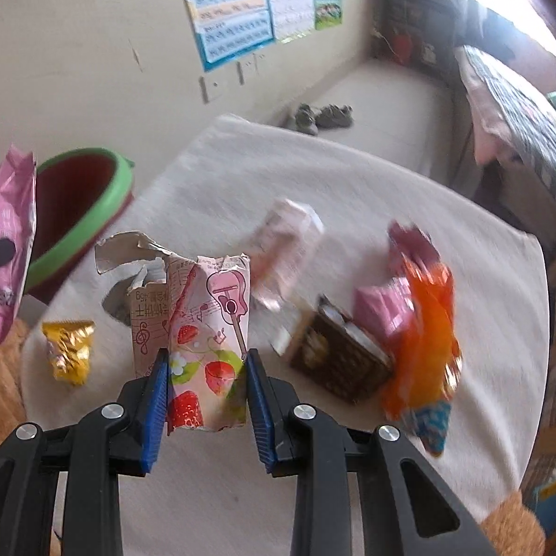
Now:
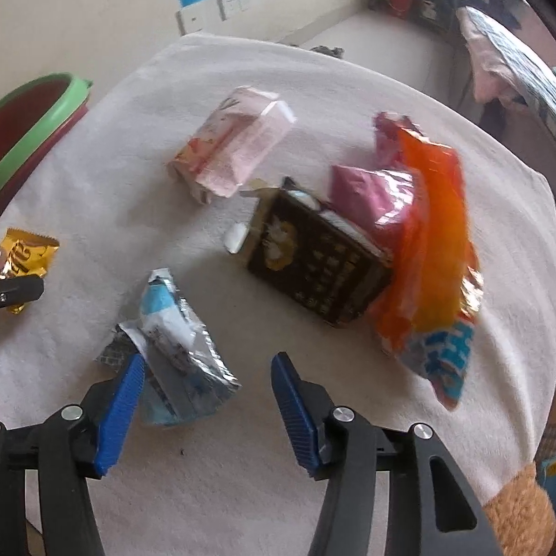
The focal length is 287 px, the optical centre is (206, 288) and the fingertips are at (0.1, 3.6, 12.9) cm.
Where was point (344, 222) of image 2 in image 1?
[361, 333]
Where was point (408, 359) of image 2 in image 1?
[403, 426]
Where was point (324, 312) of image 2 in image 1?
[345, 396]
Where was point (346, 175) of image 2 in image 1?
[365, 296]
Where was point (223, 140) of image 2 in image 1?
[271, 258]
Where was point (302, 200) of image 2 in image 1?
[332, 317]
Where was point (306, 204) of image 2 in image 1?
[335, 321]
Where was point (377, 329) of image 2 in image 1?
[382, 406]
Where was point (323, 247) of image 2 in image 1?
[346, 353]
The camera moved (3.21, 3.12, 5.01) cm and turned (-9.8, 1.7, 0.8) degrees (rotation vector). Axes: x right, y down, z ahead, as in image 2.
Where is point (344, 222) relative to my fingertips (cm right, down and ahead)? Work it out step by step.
Same point in image 1: (361, 333)
Lens distortion: too large to triangulate
Depth ≈ 12.2 cm
Right of the camera ≈ 6.5 cm
Down from the camera ≈ -3.1 cm
From the fingertips = (right, down, depth) - fingertips = (6.5, -3.1, 12.2) - (0.1, 3.6, 12.9) = (6.4, -6.7, -0.7) cm
Is that point where the fingertips would close? no
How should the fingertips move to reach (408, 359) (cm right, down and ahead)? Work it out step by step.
Same point in image 1: (403, 426)
Lens distortion: too large to triangulate
Depth ≈ 11.1 cm
Right of the camera ≈ 9.8 cm
Down from the camera ≈ 3.5 cm
From the fingertips = (right, down, depth) - fingertips = (9.8, 3.5, 11.1) - (0.1, 3.6, 12.9) = (9.7, -0.1, -1.8) cm
Is that point where the fingertips would close? no
